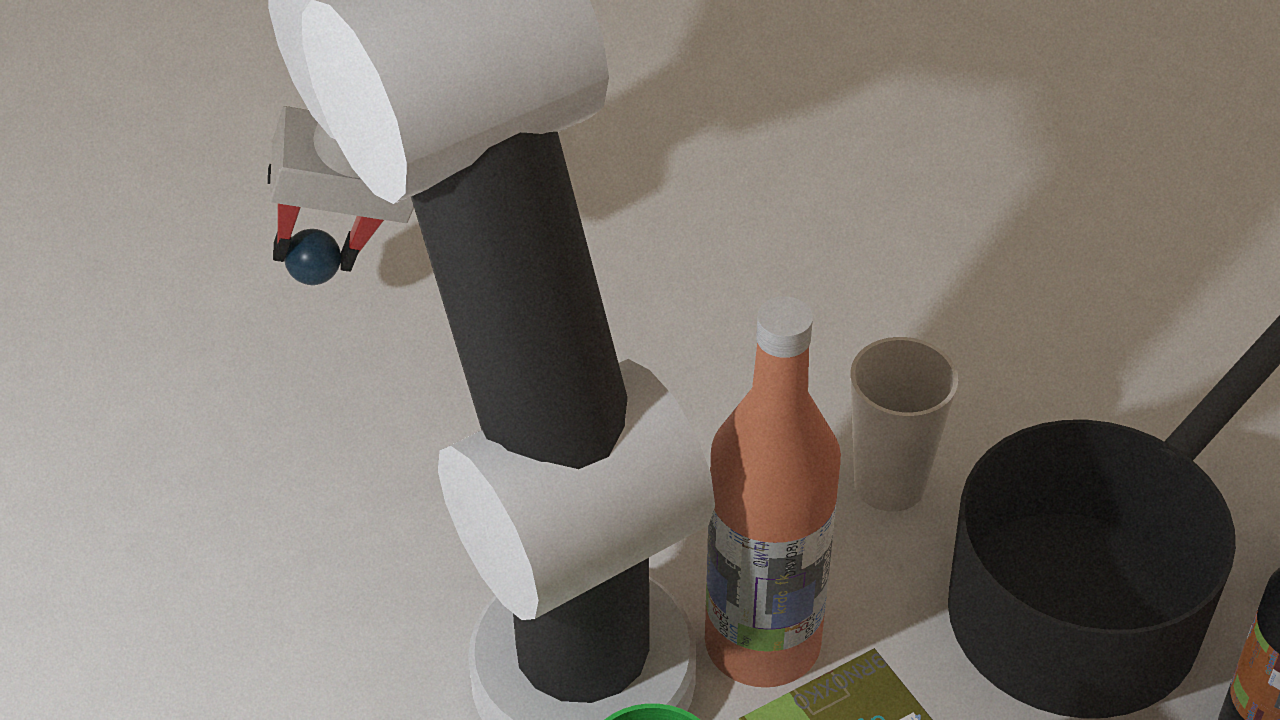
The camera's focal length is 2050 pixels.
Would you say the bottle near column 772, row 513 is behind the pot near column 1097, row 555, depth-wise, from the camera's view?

nope

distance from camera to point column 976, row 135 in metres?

about 1.67 metres

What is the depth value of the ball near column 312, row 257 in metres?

about 1.42 metres

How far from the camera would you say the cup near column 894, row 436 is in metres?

about 1.33 metres

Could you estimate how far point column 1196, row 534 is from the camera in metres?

about 1.33 metres

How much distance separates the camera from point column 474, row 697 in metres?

about 1.29 metres

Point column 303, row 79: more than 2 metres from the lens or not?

nope

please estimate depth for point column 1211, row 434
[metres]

about 1.33 metres

